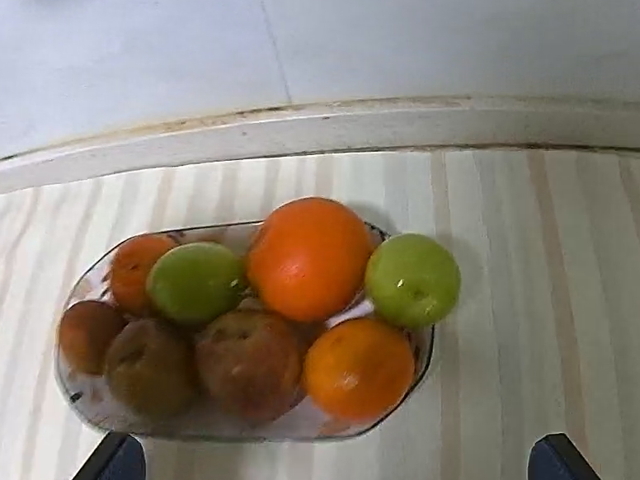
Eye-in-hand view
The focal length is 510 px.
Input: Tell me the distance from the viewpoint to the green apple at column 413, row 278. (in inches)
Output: The green apple at column 413, row 278 sits about 10.9 in away.
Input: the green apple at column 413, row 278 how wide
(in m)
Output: Close to 0.054 m.
